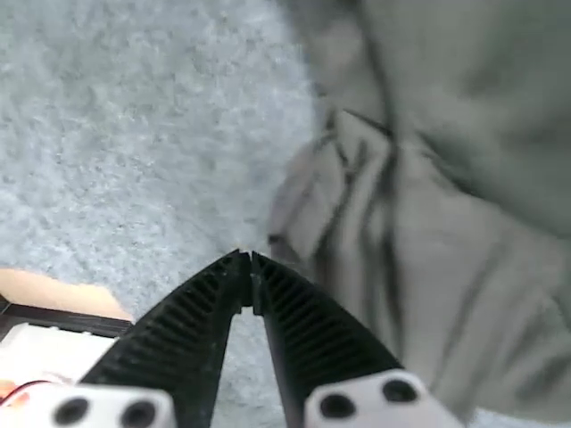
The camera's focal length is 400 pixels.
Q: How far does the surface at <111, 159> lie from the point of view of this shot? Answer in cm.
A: Roughly 13.3 cm from the viewpoint.
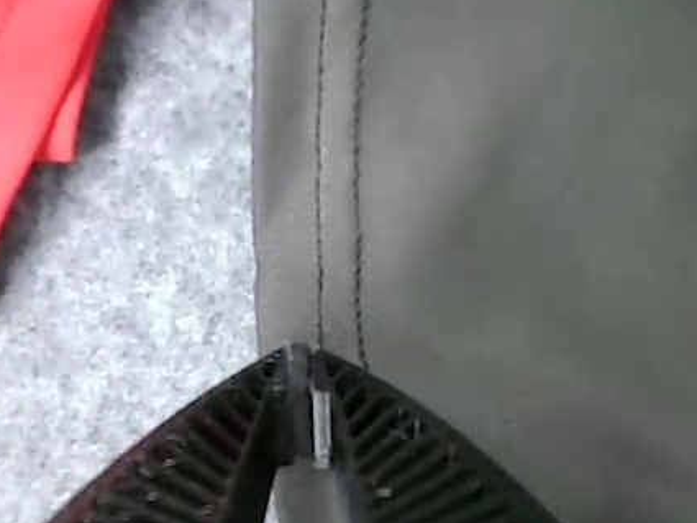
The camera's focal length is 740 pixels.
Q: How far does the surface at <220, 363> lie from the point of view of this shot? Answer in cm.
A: Roughly 13.4 cm from the viewpoint.
